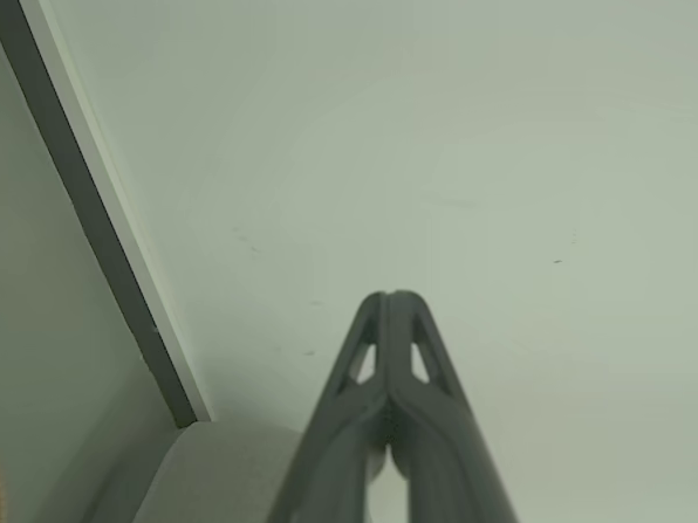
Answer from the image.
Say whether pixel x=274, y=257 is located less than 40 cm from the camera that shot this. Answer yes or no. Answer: No
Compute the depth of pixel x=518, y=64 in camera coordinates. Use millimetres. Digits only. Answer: 570
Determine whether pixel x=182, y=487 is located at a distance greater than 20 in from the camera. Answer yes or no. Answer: Yes
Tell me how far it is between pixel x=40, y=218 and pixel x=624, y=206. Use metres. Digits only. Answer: 0.686
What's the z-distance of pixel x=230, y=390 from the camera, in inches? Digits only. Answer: 32.4
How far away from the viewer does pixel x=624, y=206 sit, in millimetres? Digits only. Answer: 628
